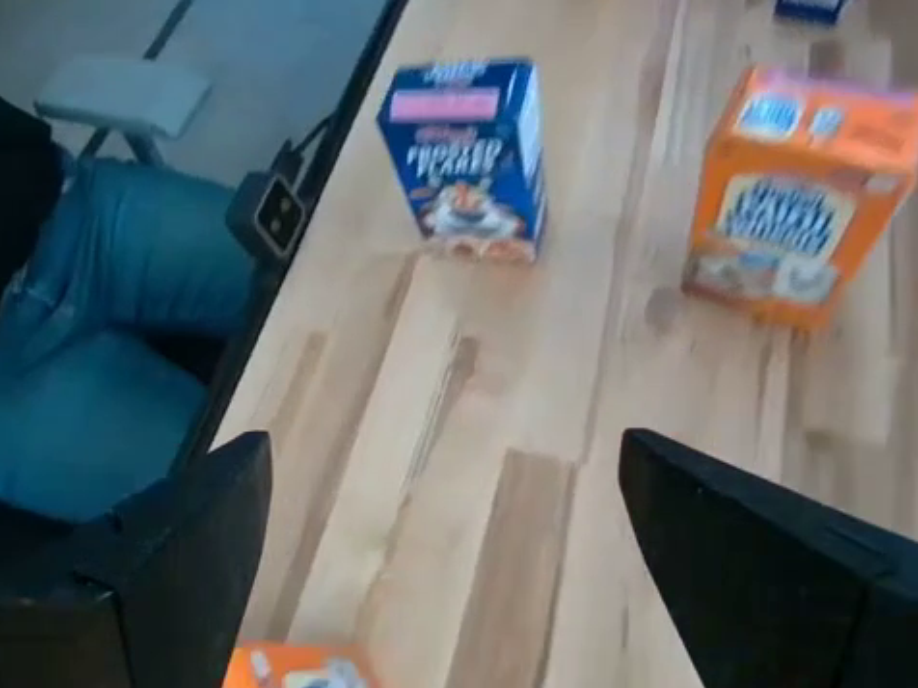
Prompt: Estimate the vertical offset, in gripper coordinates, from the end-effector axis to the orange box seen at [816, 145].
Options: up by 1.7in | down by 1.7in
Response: up by 1.7in

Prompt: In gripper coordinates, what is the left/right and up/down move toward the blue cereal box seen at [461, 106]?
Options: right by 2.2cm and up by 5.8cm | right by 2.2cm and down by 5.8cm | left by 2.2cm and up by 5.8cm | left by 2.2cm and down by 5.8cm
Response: right by 2.2cm and up by 5.8cm

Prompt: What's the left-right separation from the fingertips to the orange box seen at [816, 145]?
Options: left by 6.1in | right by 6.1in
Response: right by 6.1in

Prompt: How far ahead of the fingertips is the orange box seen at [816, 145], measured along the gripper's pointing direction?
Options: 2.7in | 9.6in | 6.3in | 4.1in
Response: 6.3in

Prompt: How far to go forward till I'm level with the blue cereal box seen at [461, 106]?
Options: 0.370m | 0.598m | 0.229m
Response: 0.229m

